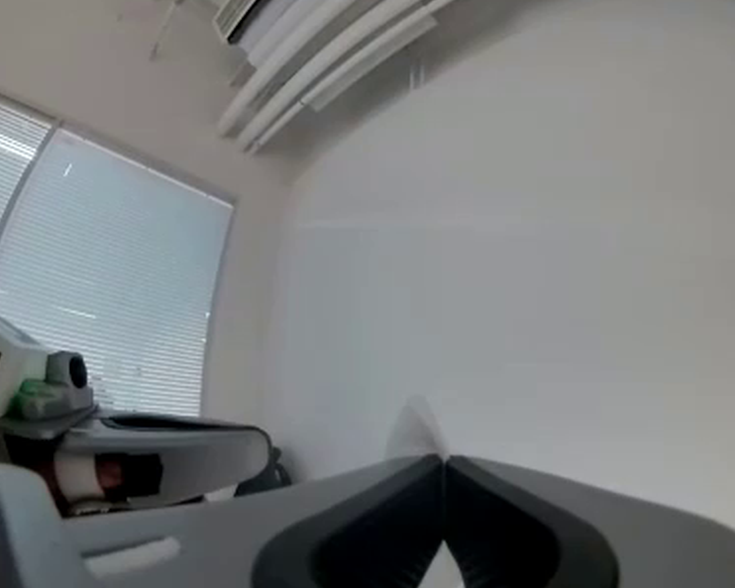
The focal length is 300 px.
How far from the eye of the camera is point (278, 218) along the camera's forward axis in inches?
72.66

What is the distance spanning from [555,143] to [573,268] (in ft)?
1.286

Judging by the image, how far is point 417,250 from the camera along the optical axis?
952mm

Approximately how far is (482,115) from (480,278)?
619 millimetres

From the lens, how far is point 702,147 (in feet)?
1.253

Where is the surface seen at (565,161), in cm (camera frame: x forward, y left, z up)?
(64.8, -51.0, 37.1)

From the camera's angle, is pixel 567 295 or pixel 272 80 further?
pixel 272 80

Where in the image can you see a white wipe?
[413,428]

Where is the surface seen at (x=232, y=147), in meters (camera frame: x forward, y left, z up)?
(1.710, 0.831, 0.860)

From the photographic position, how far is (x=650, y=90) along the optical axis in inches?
19.44

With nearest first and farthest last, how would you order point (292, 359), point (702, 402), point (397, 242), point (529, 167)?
point (702, 402) → point (529, 167) → point (397, 242) → point (292, 359)

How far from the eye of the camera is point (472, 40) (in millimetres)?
1091

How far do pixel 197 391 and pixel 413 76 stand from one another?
5.915ft

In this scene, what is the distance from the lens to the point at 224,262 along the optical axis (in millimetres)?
1562

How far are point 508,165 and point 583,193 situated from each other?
25.7 cm

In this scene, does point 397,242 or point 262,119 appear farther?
point 262,119

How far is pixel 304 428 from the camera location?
1.155 metres

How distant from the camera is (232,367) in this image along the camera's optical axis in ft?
4.767
